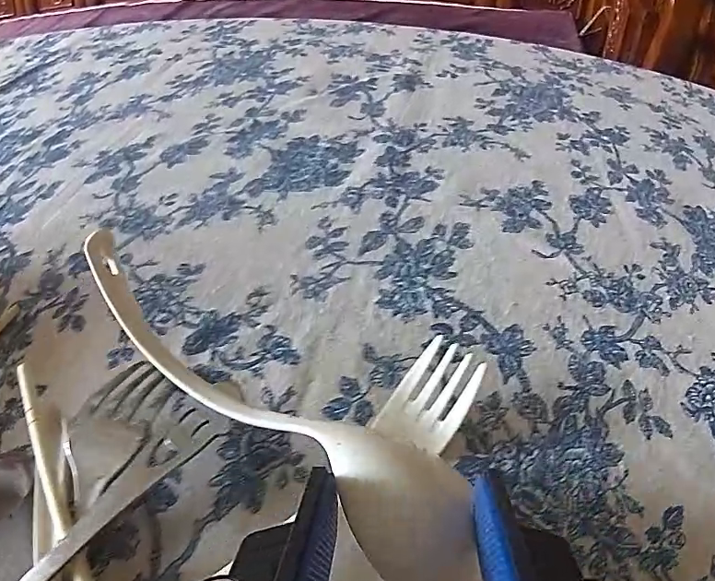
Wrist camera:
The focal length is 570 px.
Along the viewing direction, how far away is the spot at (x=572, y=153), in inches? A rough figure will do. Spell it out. thirteen inches
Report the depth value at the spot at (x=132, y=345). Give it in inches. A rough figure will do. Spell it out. eight inches
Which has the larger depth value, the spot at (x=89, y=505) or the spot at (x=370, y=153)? the spot at (x=370, y=153)
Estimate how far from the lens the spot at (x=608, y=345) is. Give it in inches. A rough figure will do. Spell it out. eight inches
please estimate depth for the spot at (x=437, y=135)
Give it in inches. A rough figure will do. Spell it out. thirteen inches
